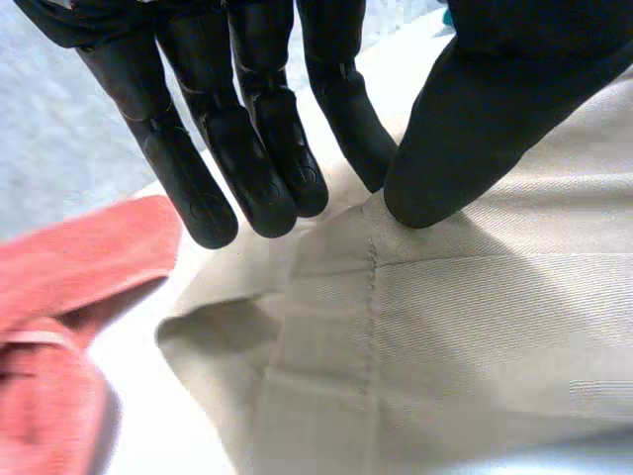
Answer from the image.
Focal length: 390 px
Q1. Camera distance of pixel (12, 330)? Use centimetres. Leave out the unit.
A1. 23.5

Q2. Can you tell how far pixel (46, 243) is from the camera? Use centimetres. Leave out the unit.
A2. 32.2

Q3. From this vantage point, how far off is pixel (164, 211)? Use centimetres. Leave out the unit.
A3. 37.1

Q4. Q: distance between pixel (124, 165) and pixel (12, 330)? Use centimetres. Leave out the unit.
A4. 42.3

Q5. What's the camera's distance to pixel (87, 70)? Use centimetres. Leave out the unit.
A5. 54.6

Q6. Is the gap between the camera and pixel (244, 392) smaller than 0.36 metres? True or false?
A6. True

